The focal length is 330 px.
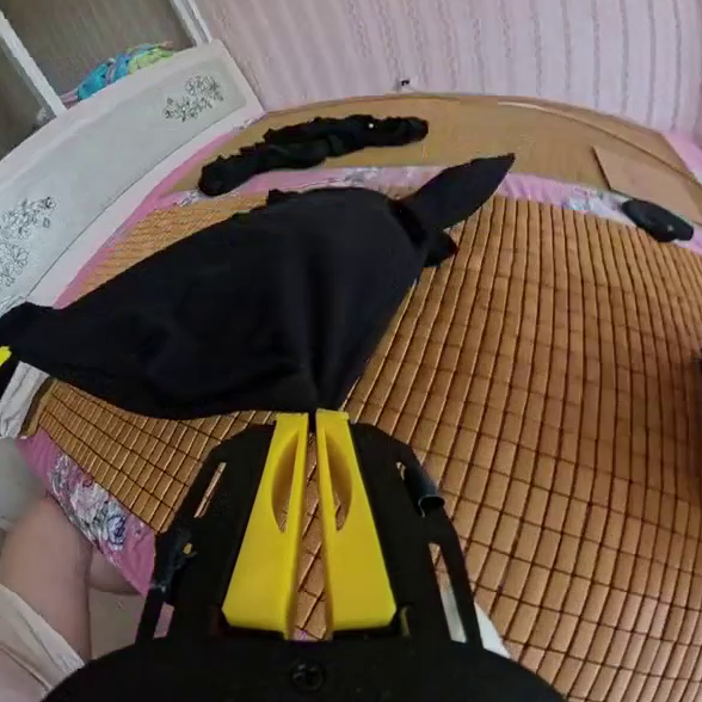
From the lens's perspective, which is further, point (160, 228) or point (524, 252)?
point (160, 228)

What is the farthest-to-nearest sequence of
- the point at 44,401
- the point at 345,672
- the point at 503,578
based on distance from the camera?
the point at 44,401
the point at 503,578
the point at 345,672

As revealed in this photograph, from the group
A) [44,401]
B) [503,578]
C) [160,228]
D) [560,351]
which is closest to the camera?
[503,578]

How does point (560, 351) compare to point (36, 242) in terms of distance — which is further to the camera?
point (36, 242)

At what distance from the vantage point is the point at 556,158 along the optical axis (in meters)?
0.781

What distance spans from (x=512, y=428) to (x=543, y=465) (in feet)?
0.189

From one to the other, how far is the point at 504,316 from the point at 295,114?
1617mm

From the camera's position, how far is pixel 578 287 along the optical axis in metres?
0.487

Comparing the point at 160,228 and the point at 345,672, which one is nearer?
the point at 345,672

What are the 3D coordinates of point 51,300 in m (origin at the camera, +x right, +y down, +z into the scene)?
(-1.067, -0.239, 0.916)

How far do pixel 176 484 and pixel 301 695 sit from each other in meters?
0.474

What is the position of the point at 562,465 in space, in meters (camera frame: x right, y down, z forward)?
(0.250, 0.119, 0.334)

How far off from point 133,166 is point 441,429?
1.525 meters

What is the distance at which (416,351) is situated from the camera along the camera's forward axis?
46.9 cm

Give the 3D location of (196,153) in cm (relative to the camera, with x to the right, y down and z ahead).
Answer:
(-69.2, -97.3, 136.9)

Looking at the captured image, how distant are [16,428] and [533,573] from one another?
1.081 m

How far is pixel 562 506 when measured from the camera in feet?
1.003

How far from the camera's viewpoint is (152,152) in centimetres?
118.6

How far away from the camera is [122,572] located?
1.193 feet

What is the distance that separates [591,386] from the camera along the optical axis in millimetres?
384

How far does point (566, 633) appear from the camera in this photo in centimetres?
22.1

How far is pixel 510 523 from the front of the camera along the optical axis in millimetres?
308

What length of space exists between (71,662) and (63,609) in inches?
3.95
